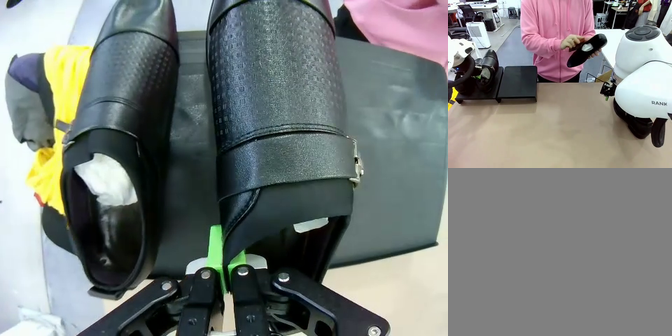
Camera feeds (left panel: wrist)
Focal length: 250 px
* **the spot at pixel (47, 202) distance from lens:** 72.7 centimetres.
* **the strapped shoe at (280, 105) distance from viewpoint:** 11.1 centimetres.
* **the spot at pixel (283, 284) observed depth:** 9.2 centimetres.
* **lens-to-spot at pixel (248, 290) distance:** 9.1 centimetres.
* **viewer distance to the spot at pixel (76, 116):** 15.7 centimetres.
